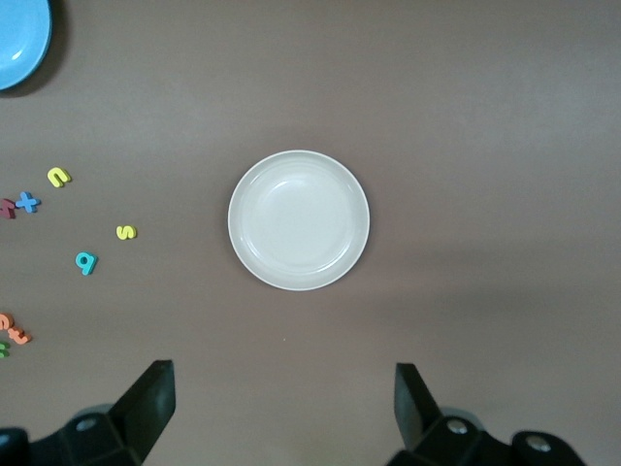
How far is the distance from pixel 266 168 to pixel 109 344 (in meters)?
0.372

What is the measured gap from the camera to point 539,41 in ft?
1.676

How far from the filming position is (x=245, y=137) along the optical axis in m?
0.531

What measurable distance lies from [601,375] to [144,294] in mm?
731

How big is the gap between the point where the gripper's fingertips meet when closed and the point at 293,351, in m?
0.442

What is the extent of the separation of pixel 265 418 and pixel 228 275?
0.247 m

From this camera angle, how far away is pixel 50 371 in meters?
0.592

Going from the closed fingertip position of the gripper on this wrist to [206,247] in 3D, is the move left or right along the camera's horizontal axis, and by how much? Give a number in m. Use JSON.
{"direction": "left", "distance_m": 0.148}

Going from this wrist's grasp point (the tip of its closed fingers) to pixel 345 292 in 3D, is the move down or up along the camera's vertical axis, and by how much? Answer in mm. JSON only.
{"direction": "down", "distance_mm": 29}

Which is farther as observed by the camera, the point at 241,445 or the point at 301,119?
the point at 241,445

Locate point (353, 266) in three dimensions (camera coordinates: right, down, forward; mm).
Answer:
(61, 48, 563)

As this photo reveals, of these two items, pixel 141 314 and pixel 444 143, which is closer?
pixel 444 143

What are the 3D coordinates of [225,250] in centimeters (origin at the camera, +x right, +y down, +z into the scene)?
(-13.0, 2.5, 55.9)

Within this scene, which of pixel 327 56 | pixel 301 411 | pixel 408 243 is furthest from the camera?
pixel 301 411

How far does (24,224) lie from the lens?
551mm

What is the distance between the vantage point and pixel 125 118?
0.526 m

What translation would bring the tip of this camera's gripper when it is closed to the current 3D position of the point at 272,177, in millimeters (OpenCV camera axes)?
(-47, -141, 370)

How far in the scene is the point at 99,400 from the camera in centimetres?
60.2

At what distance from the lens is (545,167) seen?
1.772 feet

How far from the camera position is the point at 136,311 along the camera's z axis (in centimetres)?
57.5

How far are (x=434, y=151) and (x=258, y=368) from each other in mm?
423

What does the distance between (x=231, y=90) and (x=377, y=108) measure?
0.675 ft

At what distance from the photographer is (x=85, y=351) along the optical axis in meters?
0.587

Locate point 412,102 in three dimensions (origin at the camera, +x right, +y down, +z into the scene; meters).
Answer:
(0.140, -0.185, 0.524)

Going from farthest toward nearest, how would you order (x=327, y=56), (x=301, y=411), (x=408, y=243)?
(x=301, y=411) → (x=408, y=243) → (x=327, y=56)

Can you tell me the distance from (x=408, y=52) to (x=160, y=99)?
0.350 meters
